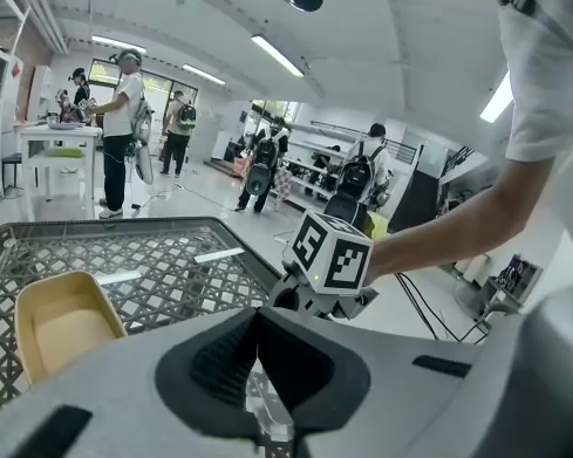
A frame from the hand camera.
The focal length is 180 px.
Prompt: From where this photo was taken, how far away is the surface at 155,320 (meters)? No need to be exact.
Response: Approx. 0.2 meters.

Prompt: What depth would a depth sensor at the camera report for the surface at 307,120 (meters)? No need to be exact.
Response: Approx. 5.6 meters.

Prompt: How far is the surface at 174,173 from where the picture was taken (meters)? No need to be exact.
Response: Approx. 3.0 meters.

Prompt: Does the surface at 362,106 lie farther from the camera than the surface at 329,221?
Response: Yes.

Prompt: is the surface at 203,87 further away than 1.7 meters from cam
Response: Yes.

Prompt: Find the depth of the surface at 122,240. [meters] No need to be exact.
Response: Approx. 0.3 meters.

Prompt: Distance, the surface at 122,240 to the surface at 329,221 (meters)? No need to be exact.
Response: Approx. 0.4 meters.

